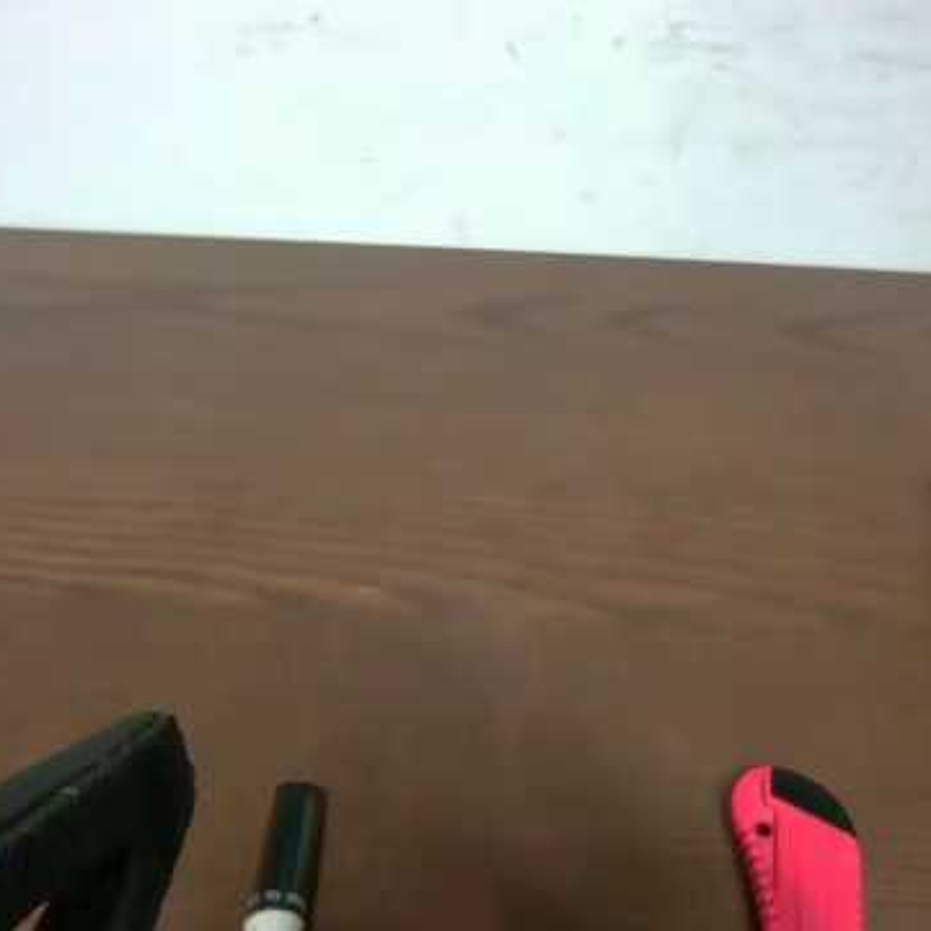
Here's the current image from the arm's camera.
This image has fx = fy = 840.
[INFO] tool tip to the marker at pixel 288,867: 0.171m
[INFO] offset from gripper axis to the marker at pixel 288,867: left 0.077m / down 0.127m
